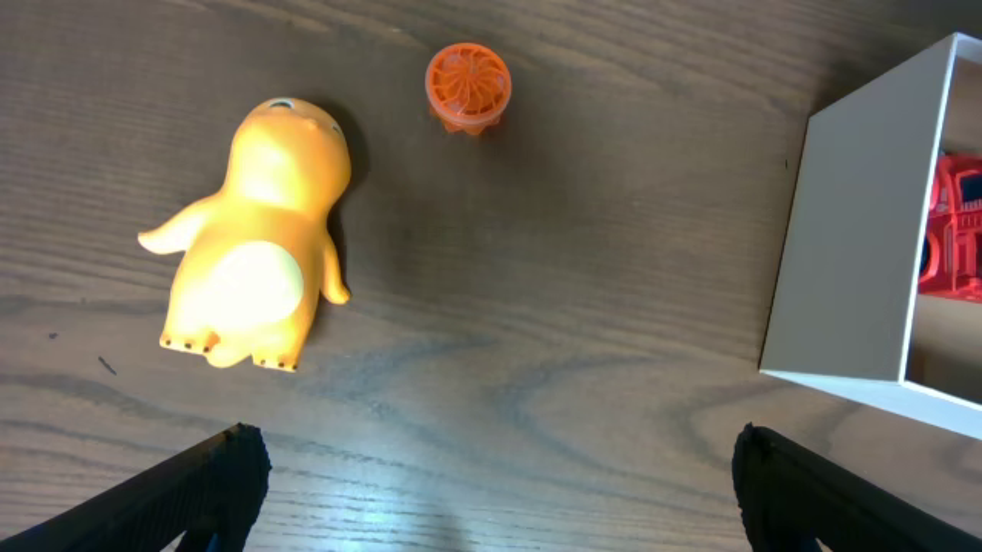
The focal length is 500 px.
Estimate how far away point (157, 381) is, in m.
0.276
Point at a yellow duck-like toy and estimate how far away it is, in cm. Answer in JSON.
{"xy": [257, 269], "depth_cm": 22.9}
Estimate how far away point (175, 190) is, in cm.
29.0
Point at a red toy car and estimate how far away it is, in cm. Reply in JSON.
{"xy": [949, 281], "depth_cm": 30.4}
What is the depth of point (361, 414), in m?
0.288
